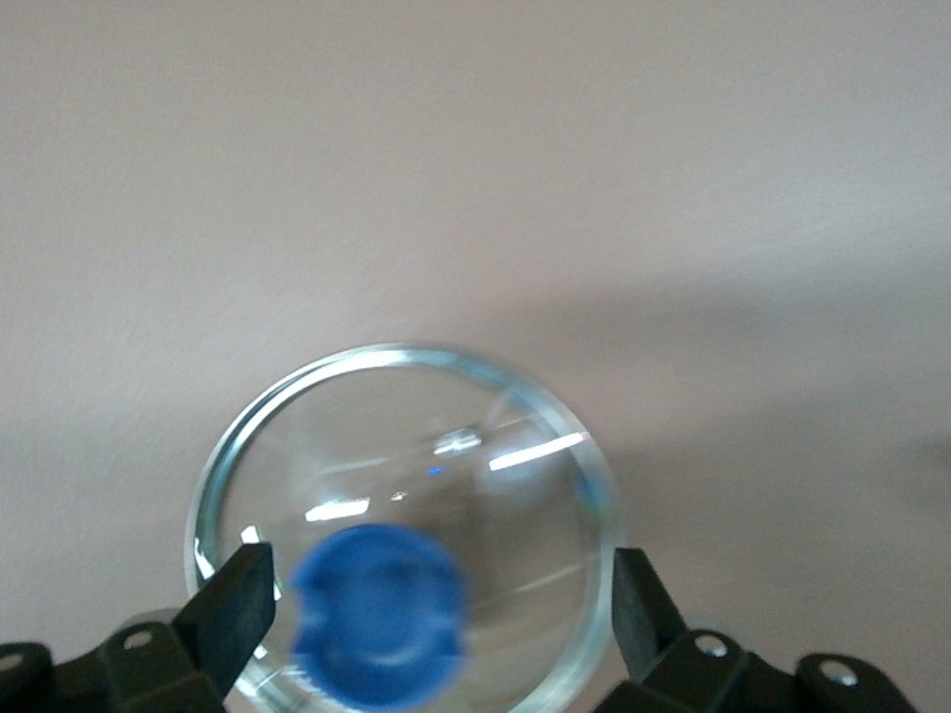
Ignoring left-right and up-down, how far ahead of the fingers along the tool axis is the blue knob, in m? Digits only.
0.013

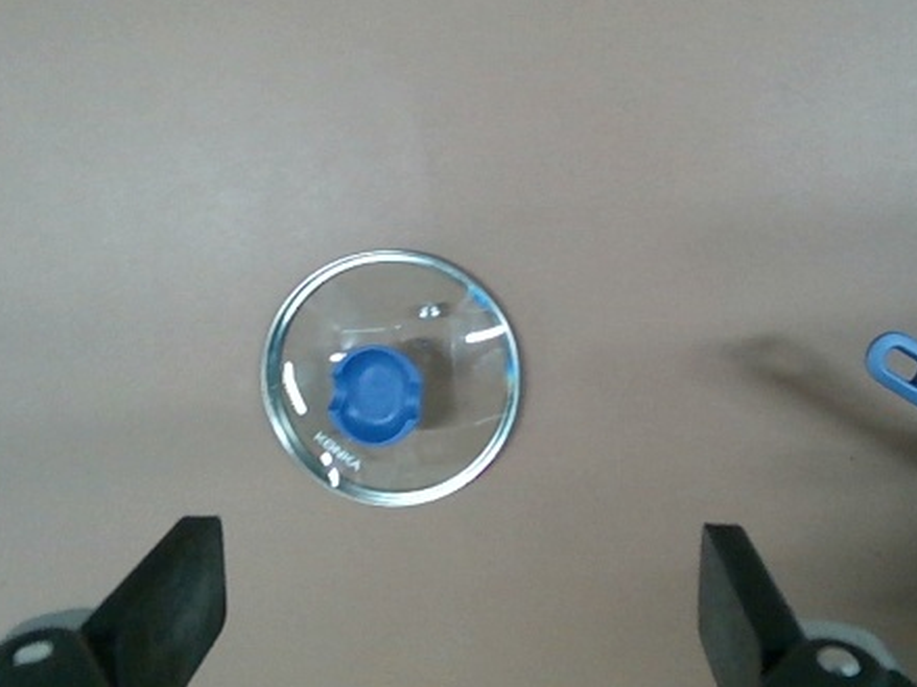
Ignoring left-right and up-down, how far ahead of the fingers along the tool axis is the lid, in m? Digits only.
0.326

